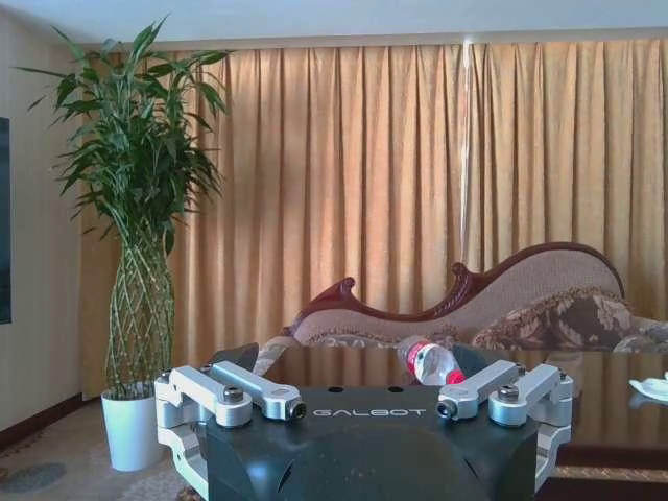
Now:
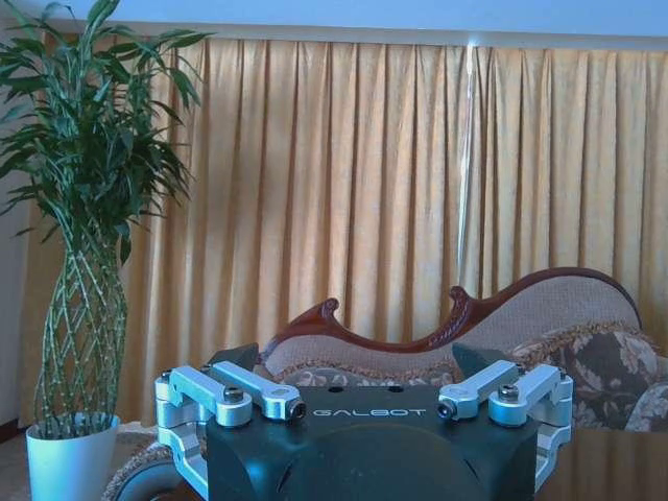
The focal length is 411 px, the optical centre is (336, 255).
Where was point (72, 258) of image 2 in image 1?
[129, 251]
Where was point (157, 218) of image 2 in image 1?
[191, 214]
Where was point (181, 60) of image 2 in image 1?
[205, 72]
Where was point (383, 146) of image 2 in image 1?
[390, 140]
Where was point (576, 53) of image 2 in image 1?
[566, 44]
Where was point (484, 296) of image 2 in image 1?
[485, 271]
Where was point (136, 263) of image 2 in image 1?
[177, 254]
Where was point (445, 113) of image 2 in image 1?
[445, 107]
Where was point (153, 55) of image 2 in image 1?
[186, 73]
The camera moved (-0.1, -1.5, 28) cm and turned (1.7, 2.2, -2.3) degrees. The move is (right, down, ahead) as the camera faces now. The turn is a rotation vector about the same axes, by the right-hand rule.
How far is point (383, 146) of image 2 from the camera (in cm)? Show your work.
Match in image 1: (390, 140)
Lens distortion: small
Without the rotation = (390, 140) rotated by (-1.7, -2.2, 2.3) degrees = (378, 155)
Parallax in y = 155 - 146 = 9 px, too small to triangulate
Depth by eye ≈ 235.3 cm
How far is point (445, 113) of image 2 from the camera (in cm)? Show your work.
Match in image 1: (445, 107)
Lens distortion: small
Without the rotation = (445, 107) rotated by (-1.7, -2.2, 2.3) degrees = (433, 126)
Parallax in y = 126 - 113 = 13 px
Pixels from centre = 126 - 255 = -129 px
Depth = (focal length * move down - pixels from centre * move ahead) / parallax = (411 * (-1.5) - (-129) * 28) / 13 = (-616.5 - (-3612)) / 13 = 2995.5 / 13 = 230.4 cm
